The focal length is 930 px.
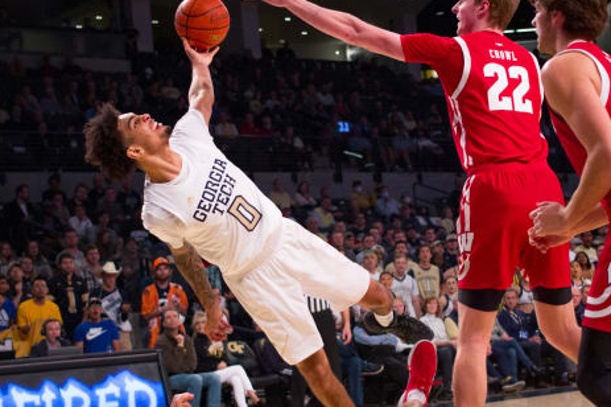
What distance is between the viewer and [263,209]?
4.95 metres

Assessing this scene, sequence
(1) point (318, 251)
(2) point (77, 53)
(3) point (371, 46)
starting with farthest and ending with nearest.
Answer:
(2) point (77, 53)
(1) point (318, 251)
(3) point (371, 46)

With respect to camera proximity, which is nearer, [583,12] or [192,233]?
[583,12]

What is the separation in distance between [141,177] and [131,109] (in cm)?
191

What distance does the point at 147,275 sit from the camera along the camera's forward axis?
13072 mm

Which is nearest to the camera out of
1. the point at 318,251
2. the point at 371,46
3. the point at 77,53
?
the point at 371,46

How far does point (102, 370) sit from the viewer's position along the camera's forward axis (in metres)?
8.99

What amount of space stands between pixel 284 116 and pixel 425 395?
16.8m

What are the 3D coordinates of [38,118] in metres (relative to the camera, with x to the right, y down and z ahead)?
(-4.77, -1.52, 16.80)

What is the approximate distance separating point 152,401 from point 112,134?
16.1ft

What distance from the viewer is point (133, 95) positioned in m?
18.7

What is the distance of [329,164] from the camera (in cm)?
2050

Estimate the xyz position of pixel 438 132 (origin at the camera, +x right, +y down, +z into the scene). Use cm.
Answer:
(331, -175, 2314)

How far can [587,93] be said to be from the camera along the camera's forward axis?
3.16m

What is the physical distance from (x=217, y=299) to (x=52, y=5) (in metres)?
21.2

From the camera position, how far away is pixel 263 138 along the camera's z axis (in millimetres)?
19442

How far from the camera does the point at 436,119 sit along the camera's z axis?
939 inches

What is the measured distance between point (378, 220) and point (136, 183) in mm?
4611

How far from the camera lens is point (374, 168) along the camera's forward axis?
20770mm

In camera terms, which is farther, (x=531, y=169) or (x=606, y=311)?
(x=531, y=169)

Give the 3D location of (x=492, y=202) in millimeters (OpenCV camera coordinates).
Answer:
(863, -3, 4281)

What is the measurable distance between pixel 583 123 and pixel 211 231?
88.8 inches

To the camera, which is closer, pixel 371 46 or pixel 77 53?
pixel 371 46
